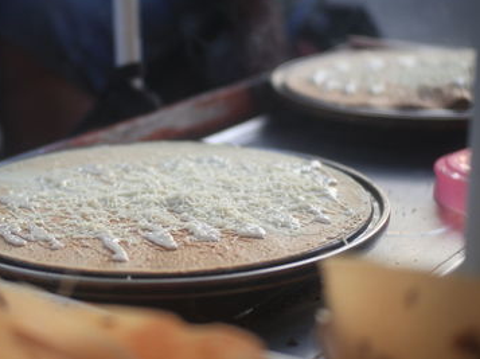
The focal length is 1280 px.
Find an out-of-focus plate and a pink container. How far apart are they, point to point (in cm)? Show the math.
Out-of-focus plate: at (362, 110), depth ~ 114.4 cm
Pink container: at (452, 180), depth ~ 98.1 cm
Gap in the image plane ~ 7.3 cm
Depth gap = 114.4 - 98.1 = 16.3 cm
Distance = sqrt(gap in the image plane**2 + depth gap**2) = sqrt(7.3**2 + 16.3**2) = 17.9 cm
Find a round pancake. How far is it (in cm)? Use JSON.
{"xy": [156, 210], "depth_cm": 90.6}
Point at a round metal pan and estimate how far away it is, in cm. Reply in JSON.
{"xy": [157, 285], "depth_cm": 78.5}
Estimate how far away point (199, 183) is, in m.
0.96
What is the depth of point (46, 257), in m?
0.82
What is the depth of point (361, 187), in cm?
95.5
